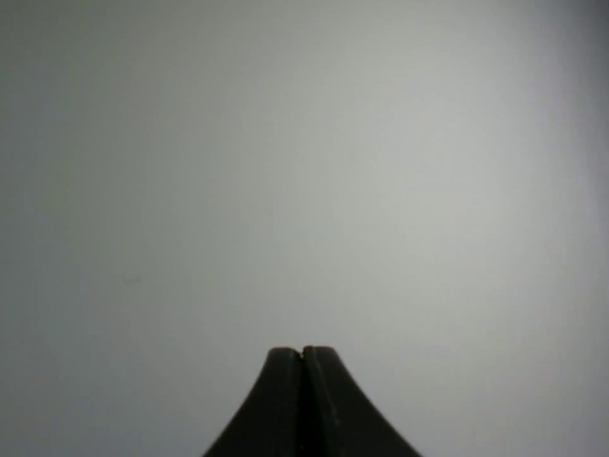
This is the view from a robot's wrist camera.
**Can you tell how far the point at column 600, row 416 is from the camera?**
411 millimeters.

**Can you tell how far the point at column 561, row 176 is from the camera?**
431 millimeters.

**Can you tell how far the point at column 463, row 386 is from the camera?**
391 millimeters.

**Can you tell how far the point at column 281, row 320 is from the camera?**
369 millimeters.

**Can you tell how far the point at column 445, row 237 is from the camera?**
405 millimeters.

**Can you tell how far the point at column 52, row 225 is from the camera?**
346 millimeters.

